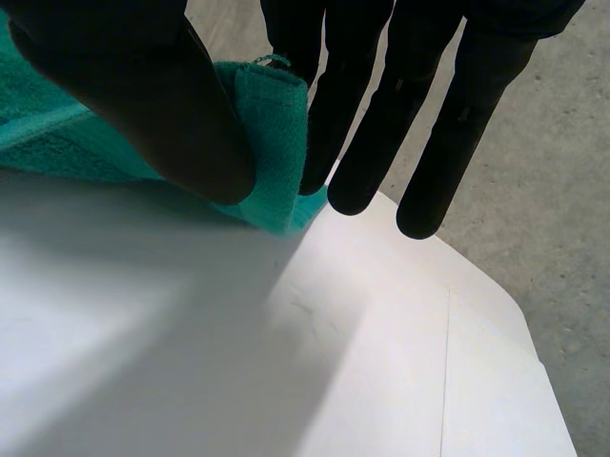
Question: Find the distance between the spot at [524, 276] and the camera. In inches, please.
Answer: Roughly 21.3 in

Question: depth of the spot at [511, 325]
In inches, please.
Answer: Roughly 17.5 in

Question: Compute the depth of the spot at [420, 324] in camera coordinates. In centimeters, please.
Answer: Roughly 30.9 cm

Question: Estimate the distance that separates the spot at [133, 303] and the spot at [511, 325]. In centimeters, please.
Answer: Roughly 43.4 cm

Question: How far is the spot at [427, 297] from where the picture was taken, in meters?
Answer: Roughly 0.359 m

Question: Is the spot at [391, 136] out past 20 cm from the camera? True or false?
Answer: False

